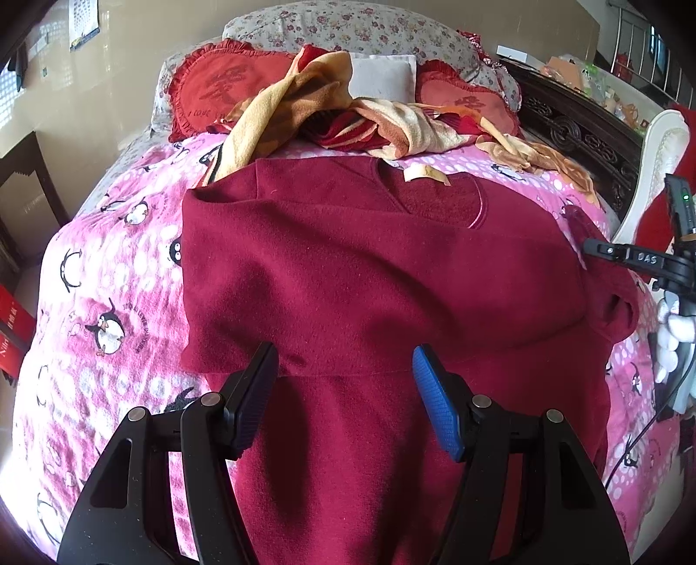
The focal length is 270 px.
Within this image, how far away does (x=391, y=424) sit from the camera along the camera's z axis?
5.56 inches

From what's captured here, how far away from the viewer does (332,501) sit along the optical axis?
11.6 cm

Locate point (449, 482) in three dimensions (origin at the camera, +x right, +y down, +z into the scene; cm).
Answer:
(6.7, 12.6, 12.7)

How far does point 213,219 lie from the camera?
171 mm

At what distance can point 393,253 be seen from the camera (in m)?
0.196

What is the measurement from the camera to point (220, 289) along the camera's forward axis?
0.168 m

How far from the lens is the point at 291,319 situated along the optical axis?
0.168 meters

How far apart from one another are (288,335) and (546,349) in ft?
0.677

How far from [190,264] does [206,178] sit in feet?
0.327

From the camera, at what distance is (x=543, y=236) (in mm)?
219

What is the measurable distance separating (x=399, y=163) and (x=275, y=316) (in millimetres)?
235

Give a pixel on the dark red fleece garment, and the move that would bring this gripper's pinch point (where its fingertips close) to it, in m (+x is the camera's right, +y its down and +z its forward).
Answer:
(370,270), offset (0.018, -0.044, 0.047)

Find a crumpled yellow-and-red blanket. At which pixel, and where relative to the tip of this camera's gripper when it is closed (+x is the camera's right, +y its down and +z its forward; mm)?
(305, 109), offset (-40, -217, 103)

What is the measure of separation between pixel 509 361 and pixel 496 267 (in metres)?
0.079

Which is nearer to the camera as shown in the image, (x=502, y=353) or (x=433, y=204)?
(x=502, y=353)

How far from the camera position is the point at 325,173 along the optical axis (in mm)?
217

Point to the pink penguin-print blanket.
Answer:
(109, 270)

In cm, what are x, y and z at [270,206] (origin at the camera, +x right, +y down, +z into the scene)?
(-5.4, -5.7, 18.6)

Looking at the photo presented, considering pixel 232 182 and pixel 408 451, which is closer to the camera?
pixel 408 451
